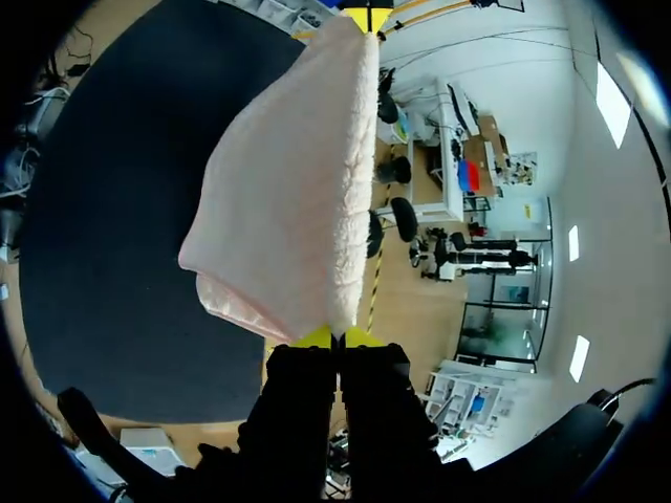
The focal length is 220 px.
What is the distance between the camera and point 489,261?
2.023 meters

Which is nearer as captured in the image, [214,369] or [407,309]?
[214,369]

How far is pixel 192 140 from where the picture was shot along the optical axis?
13.86 inches

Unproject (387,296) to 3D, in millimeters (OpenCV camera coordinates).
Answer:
(440, 444, 2025)

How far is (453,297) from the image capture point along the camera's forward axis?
3.301 metres

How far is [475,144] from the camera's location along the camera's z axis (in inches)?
78.78

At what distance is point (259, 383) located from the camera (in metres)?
0.461

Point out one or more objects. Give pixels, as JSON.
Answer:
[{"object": "towel", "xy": [295, 210]}]

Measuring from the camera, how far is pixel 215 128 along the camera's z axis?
0.384 meters

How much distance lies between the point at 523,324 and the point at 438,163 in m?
3.244

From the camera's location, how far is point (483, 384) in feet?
7.466

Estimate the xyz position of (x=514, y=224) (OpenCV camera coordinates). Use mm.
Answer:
(3314, -463, 3251)

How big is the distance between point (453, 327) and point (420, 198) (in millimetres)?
2456

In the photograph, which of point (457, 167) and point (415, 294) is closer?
point (457, 167)

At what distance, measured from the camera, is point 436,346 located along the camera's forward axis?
9.527ft

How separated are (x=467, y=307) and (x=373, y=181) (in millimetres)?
3444

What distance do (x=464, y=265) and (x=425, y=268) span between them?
1.638 feet
